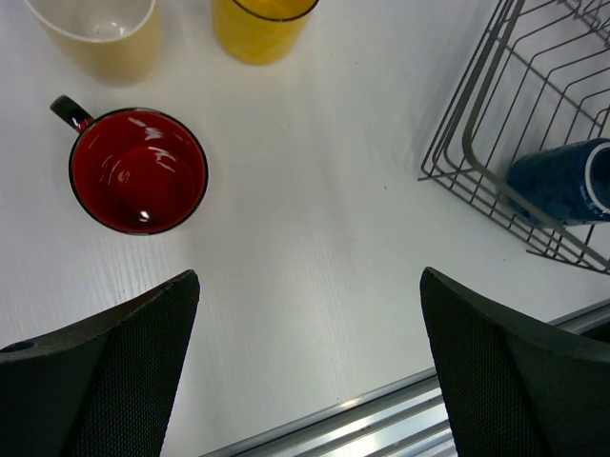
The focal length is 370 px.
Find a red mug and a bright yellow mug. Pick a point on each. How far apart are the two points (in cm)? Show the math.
Red mug: pixel (138, 166), depth ≈ 32.4 cm
Bright yellow mug: pixel (257, 30), depth ≈ 30.1 cm
Offset in the image plane ≈ 15.1 cm
Depth offset = 32.4 − 30.1 = 2.3 cm
Straight-line distance = √(offset in the image plane² + depth offset²) = √(15.1² + 2.3²) = 15.3 cm
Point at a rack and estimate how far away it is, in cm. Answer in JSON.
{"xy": [532, 92], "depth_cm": 47.1}
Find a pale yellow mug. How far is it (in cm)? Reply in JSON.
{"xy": [105, 49], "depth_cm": 24.6}
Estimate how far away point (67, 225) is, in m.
0.313
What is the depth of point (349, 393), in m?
0.384
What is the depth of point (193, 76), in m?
0.349
